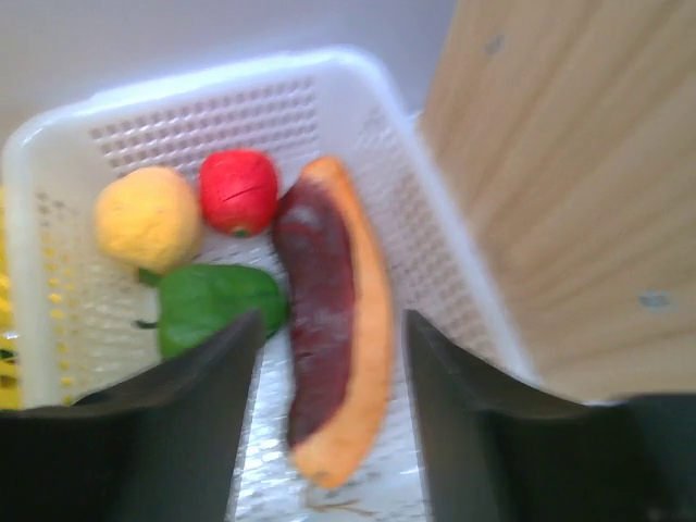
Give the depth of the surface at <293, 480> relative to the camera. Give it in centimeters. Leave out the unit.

30.5

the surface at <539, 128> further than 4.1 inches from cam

yes

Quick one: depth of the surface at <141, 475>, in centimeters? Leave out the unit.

6.5

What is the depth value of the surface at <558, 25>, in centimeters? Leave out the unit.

16.0

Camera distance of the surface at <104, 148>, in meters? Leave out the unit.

0.308

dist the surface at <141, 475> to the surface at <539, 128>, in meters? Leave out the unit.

0.191

